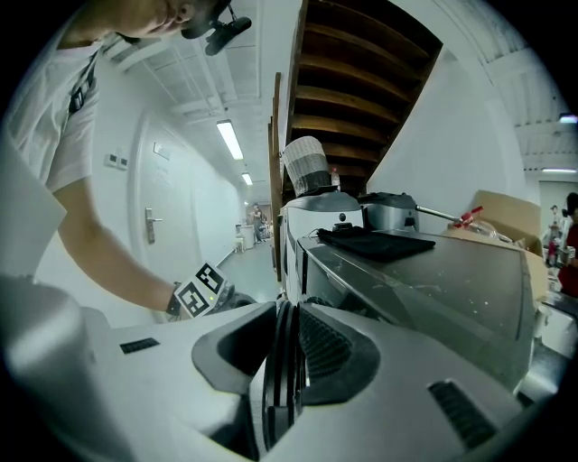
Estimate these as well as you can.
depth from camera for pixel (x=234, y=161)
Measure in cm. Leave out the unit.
313

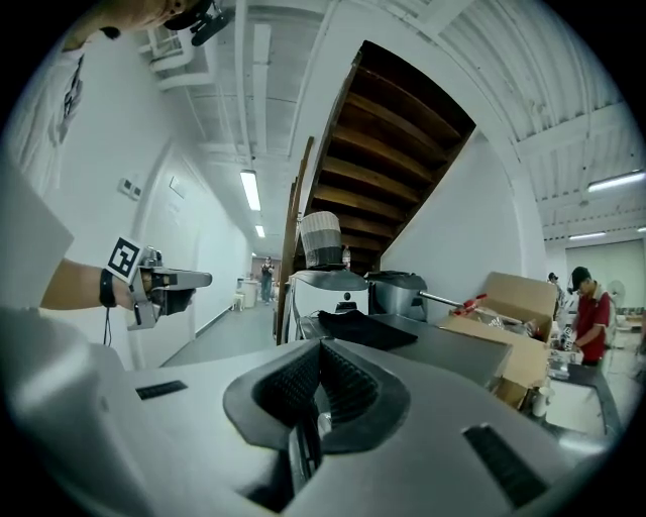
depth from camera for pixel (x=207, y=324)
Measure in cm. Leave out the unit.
205

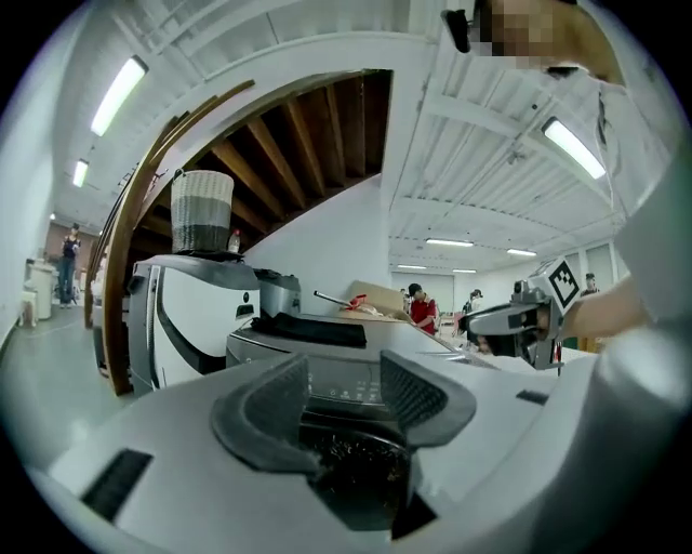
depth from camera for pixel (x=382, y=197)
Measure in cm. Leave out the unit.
203

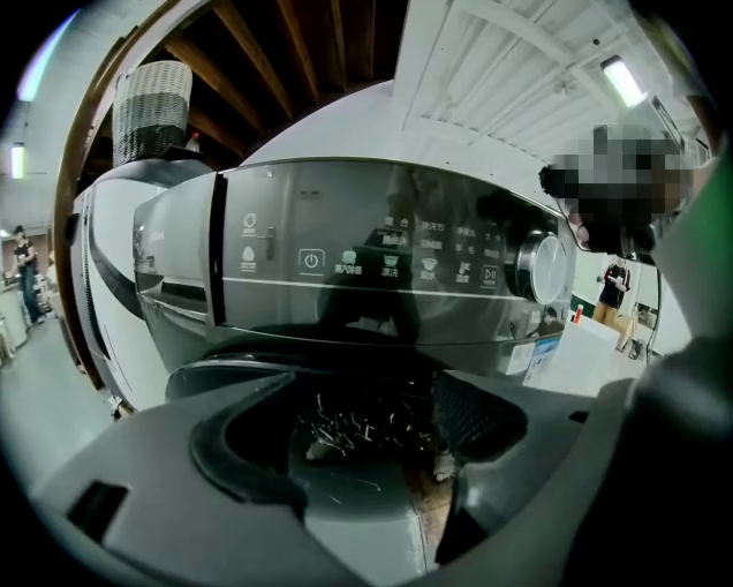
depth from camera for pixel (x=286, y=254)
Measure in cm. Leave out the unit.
12

